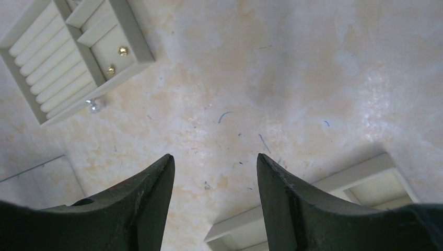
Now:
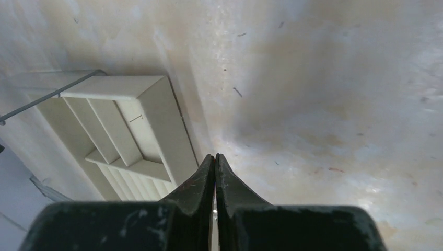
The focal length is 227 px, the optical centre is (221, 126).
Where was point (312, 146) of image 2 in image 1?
[182, 138]
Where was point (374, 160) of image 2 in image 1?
[204, 139]
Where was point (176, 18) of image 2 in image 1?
[123, 88]
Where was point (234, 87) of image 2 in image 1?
[147, 115]
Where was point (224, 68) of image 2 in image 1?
[143, 107]
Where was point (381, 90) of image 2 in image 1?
[193, 107]
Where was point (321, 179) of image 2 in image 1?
[191, 156]
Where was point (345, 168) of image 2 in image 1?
[196, 146]
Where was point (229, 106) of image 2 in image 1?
[147, 125]
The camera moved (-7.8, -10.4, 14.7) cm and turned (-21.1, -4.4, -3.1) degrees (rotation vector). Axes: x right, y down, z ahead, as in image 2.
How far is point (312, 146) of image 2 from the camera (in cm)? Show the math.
Match in image 1: (182, 138)
Lens distortion: small
Corrected for the turn = (182, 138) rotated by (21.1, 4.4, 3.1) degrees = (200, 50)
Parallax in x = 200 − 312 = -112 px
Pixels from centre = 200 − 221 = -21 px
Depth = (focal length × move right − pixels from centre × move ahead) ÷ parallax = (227 × (-7.8) − (-21) × 14.7) ÷ (-112) = (-1770.6 − (-308.7)) ÷ (-112) = -1461.9 ÷ (-112) = 13.1 cm
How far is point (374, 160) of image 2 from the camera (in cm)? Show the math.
Match in image 1: (204, 139)
Lens distortion: small
Corrected for the turn = (204, 139) rotated by (21.1, 4.4, 3.1) degrees = (223, 53)
Parallax in x = 223 − 374 = -151 px
Pixels from centre = 223 − 221 = 2 px
Depth = (focal length × move right − pixels from centre × move ahead) ÷ parallax = (227 × (-7.8) − 2 × 14.7) ÷ (-151) = (-1770.6 − 29.4) ÷ (-151) = -1800 ÷ (-151) = 11.9 cm
